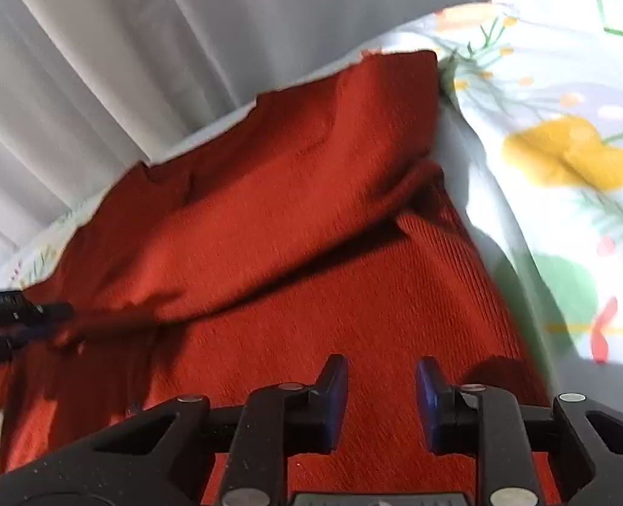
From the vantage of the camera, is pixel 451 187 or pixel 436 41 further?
pixel 436 41

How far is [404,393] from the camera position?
0.595 ft

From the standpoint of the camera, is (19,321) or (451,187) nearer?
(451,187)

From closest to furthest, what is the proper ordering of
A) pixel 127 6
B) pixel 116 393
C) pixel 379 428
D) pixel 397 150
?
pixel 379 428
pixel 397 150
pixel 116 393
pixel 127 6

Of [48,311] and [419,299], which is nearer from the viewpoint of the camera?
[419,299]

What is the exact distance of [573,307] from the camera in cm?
15.7

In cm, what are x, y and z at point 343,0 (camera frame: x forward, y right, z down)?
(43.2, 2.6, -26.8)

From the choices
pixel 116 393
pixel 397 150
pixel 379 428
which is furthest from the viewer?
pixel 116 393

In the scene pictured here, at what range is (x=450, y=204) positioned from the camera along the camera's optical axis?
0.23 metres

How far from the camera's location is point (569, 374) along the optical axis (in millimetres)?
144

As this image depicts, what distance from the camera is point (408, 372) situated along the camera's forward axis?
0.612 feet

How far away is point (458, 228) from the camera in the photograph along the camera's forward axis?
0.21 metres

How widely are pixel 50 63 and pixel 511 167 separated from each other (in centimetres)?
52.1

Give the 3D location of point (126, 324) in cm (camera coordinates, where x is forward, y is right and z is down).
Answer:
(31.6, -13.8, 5.1)

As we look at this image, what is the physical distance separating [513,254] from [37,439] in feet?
1.29

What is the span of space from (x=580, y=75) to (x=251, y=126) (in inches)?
11.18

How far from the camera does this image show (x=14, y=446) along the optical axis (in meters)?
0.34

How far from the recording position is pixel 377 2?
43.1cm

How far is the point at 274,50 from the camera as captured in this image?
1.559 ft

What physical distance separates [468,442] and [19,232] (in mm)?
761

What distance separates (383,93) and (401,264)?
0.12m

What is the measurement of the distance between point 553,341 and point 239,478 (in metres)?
0.14

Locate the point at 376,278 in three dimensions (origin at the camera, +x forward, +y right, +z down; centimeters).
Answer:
(22.8, 3.3, 1.3)
